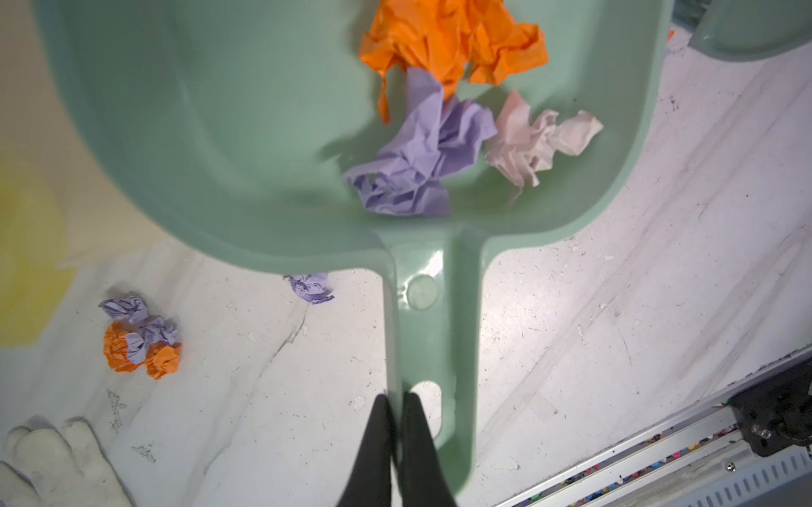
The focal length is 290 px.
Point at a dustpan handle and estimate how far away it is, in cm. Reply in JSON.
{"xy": [432, 284], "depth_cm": 8.4}
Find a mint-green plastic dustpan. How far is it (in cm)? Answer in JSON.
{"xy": [221, 97], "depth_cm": 7.6}
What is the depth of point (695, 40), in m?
0.16
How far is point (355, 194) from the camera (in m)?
0.09
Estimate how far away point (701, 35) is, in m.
0.16
